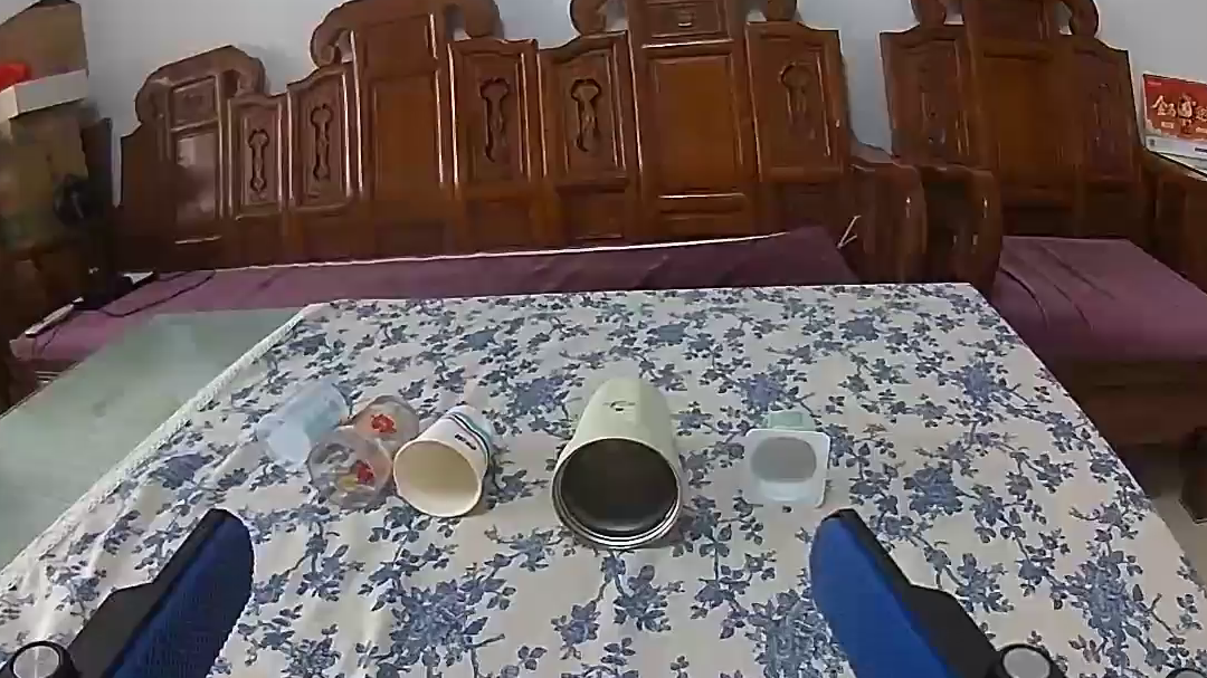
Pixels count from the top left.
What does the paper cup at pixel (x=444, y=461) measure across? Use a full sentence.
The width across the paper cup at pixel (x=444, y=461) works out to 90 mm.
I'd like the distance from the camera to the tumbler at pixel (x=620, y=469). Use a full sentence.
The photo places the tumbler at pixel (x=620, y=469) at a depth of 500 mm.
